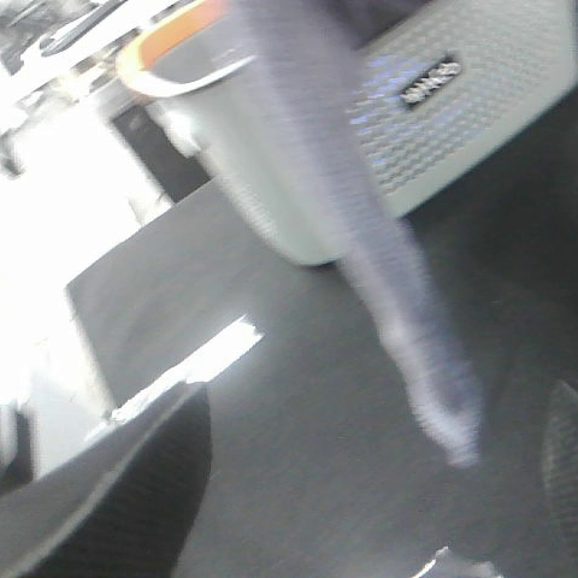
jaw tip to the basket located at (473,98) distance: 0.396 m
